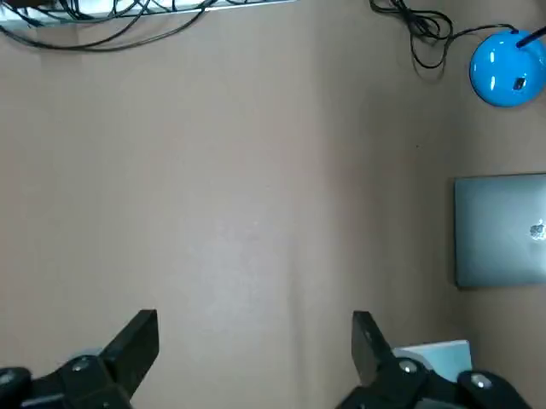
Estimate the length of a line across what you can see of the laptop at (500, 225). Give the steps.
True size ≈ 21.2 cm
Edge pixels: (500, 176), (500, 285)
Apparent size = 285 - 176 = 109 px
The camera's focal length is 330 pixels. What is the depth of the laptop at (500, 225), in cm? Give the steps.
Distance = focal length * true size / apparent size = 330 * 21.2 / 109 = 64.2 cm
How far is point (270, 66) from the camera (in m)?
0.64
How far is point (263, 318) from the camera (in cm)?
67.0
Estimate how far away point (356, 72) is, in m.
0.64
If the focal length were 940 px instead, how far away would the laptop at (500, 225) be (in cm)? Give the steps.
Distance = focal length * true size / apparent size = 940 * 21.2 / 109 = 182.8 cm
